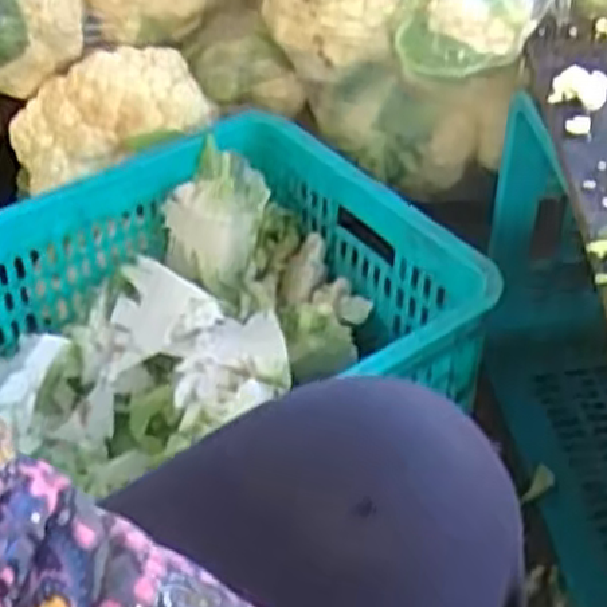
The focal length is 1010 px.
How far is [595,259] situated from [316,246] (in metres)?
0.350

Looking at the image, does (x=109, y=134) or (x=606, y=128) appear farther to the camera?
(x=109, y=134)

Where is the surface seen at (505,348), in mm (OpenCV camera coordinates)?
(217, 46, 1105)

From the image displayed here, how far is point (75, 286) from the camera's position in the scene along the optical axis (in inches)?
37.27

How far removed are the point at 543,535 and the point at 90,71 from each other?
622 mm

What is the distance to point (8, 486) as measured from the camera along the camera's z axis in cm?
33.8

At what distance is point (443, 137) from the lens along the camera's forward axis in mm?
1003

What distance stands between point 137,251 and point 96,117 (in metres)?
0.140

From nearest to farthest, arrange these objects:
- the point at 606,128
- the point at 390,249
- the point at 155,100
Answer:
1. the point at 606,128
2. the point at 390,249
3. the point at 155,100

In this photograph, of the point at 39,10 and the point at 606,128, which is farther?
the point at 39,10

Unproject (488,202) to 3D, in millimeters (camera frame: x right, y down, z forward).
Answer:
(189, -105, 1038)

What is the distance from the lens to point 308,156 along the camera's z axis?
3.151 ft

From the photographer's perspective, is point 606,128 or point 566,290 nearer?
point 606,128

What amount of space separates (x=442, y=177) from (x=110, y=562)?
0.754m

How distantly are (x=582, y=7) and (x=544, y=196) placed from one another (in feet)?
0.657

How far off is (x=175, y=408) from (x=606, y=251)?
15.33 inches

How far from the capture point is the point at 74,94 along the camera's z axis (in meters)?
0.986

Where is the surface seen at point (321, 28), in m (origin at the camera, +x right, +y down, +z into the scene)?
(0.017, -0.261, 0.940)

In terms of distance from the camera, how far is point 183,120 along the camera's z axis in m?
1.000

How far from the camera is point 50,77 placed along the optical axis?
1.023 meters

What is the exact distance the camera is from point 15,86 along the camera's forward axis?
983 millimetres

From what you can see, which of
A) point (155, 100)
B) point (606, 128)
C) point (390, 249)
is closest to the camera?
point (606, 128)

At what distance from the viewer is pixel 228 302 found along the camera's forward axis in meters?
0.934
